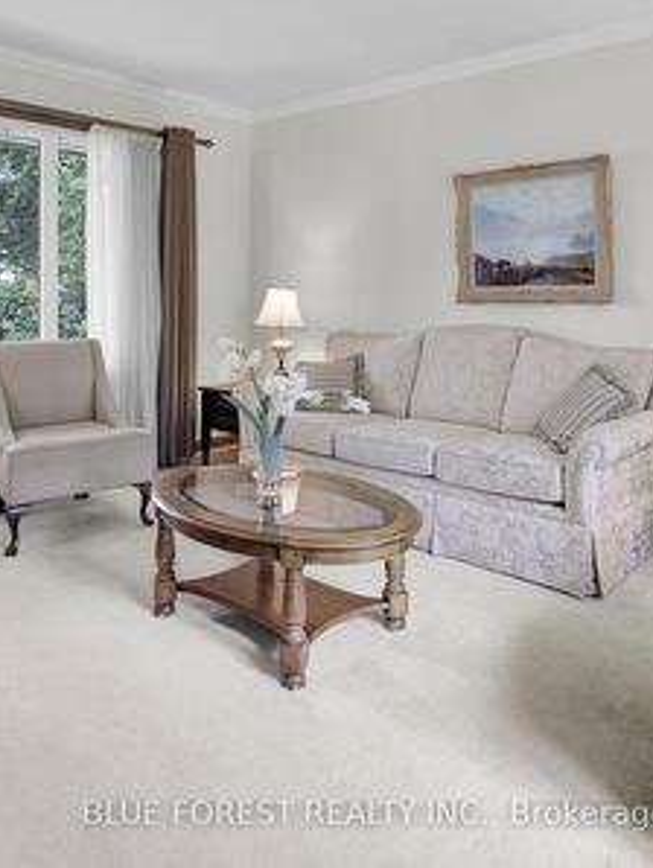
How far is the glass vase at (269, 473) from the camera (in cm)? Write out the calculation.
Edge pixels: (271, 434), (268, 512)
Real size ≈ 27.3 cm
Size in the image = √((271 - 268)² + (512 - 434)²) = 78 px
Focal length ≈ 780 px
Depth = focal length × real size / size in the image = 780 × 27.3 / 78 = 273.0 cm
